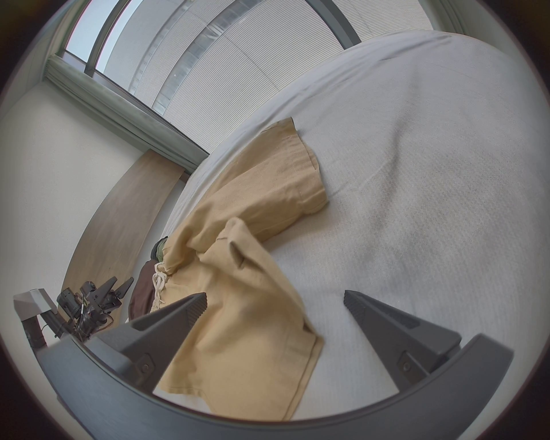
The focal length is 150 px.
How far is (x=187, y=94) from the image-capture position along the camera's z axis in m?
0.800

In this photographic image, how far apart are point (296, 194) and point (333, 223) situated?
0.122 ft

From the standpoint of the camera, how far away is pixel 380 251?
0.080 meters

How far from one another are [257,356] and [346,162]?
191 mm

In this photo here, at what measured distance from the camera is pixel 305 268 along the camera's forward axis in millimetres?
111

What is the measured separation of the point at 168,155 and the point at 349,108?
1406mm

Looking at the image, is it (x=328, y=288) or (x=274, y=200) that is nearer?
(x=328, y=288)

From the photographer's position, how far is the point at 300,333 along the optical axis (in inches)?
3.42

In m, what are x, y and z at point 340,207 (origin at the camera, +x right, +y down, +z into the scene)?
(0.053, -0.010, 0.115)

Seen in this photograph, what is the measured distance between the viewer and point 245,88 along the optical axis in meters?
0.821

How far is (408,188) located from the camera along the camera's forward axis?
3.16 inches

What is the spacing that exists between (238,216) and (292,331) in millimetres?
106

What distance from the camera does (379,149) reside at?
0.360ft

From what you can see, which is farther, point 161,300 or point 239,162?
point 161,300

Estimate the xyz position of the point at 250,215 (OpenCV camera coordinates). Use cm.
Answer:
(-2.2, -0.4, 13.3)

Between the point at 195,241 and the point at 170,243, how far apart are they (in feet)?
0.573

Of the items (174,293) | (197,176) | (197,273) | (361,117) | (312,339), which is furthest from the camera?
(197,176)

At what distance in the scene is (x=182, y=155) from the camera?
1.072 metres

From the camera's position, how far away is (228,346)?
0.113 meters

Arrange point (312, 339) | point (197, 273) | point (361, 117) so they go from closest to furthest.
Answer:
point (312, 339), point (361, 117), point (197, 273)

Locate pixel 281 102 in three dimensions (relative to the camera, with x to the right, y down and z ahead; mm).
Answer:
(25, -432, 458)

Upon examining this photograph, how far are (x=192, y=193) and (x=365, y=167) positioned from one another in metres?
0.718

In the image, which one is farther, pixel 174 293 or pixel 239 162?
pixel 174 293
